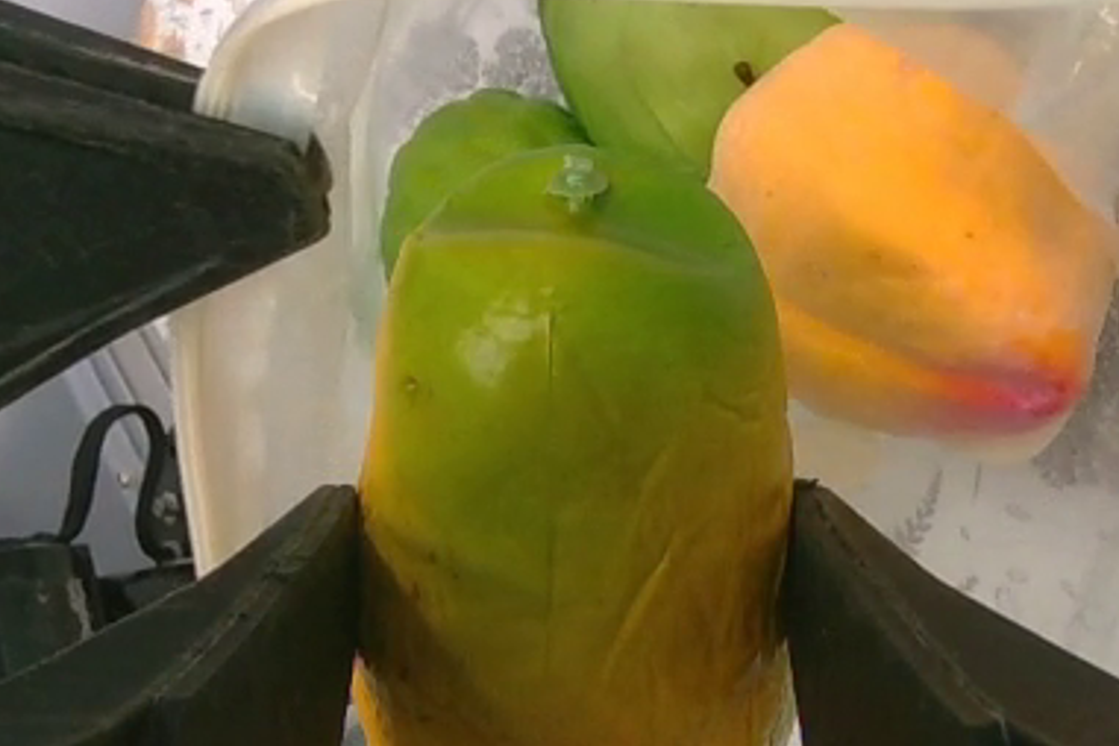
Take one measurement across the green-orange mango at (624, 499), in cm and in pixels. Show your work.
Physical size ≈ 4.9 cm
Opposite edges: (362, 499), (788, 499)
Apparent size = 788 - 362 = 426 px
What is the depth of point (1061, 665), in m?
0.088
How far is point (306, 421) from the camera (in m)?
0.170
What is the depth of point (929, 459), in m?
0.293
